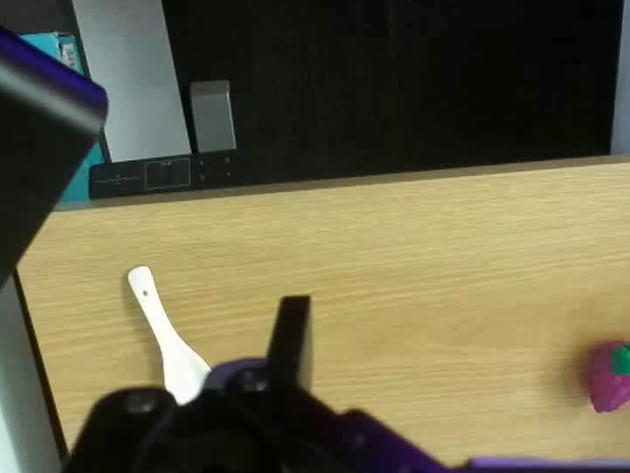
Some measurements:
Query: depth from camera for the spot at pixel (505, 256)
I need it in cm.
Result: 53.9 cm
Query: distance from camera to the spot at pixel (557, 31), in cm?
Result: 126.2 cm
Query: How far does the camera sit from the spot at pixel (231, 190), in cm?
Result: 53.5 cm
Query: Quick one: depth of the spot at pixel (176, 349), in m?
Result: 0.548 m
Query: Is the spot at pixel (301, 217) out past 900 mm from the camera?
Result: nope
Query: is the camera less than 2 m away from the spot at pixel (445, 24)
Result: yep
